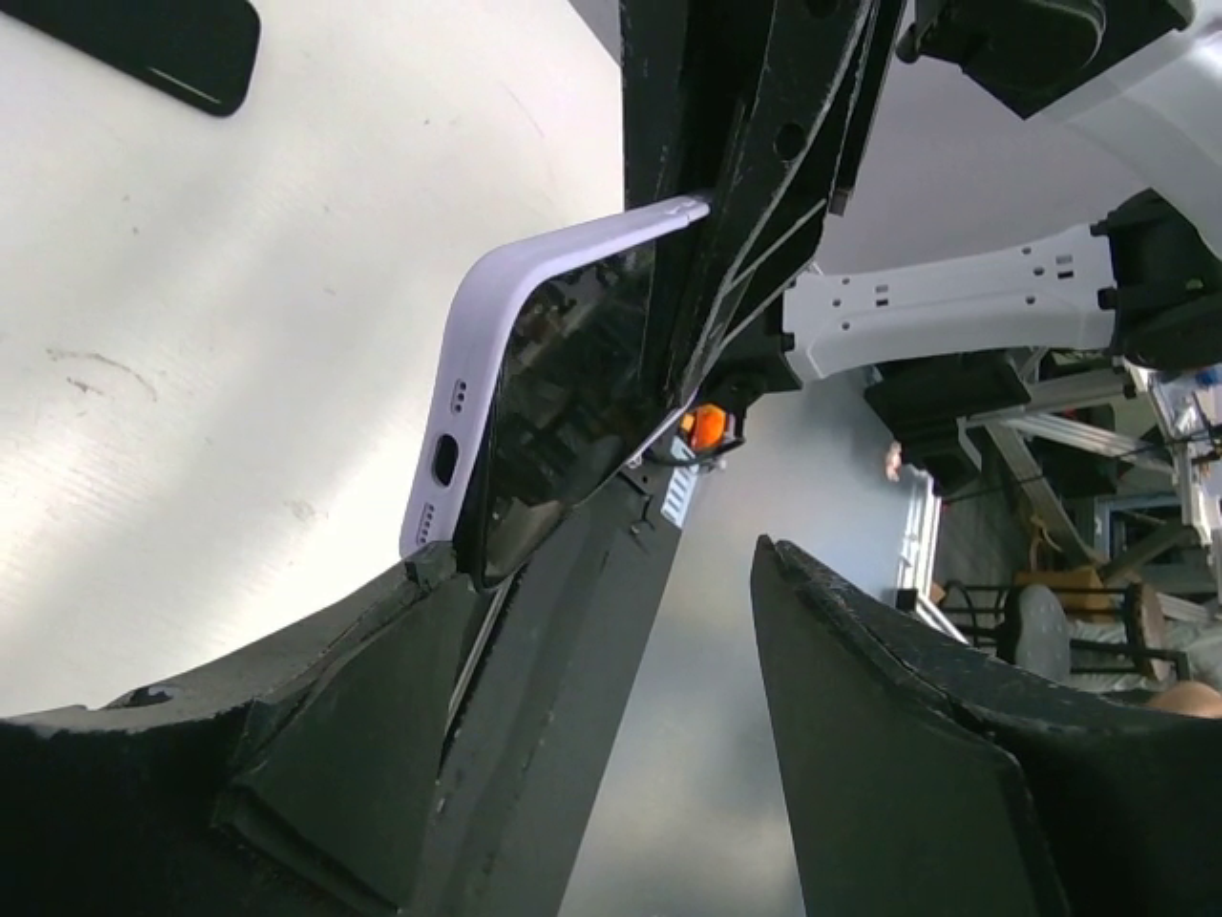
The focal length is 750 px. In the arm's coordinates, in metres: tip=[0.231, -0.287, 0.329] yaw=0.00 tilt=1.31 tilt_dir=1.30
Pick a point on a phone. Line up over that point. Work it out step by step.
Phone: at (193, 48)
Where the gripper would land: (175, 643)
Gap right in the picture ≈ -0.053 m (measured parallel to the ground, though from here the point appears right of the landing spot)
Gap up in the picture ≈ 0.307 m
Picture right, in the arm's axes = (cos(yaw), sin(yaw)) = (cos(0.00), sin(0.00)) = (1.000, 0.000)
Picture up, in the arm's axes = (-sin(yaw), cos(yaw)) = (0.000, 1.000)
Move = gap right × picture right + gap up × picture up = -0.053 × (1.000, 0.000) + 0.307 × (0.000, 1.000) = (-0.053, 0.307) m
Target = tip + move = (0.231, -0.287) + (-0.053, 0.307) = (0.178, 0.020) m
Distance to move = √((-0.053)² + 0.307²) = 0.312 m
Lined up already (within 0.02 m)? 0.312 ≥ 0.02, so no
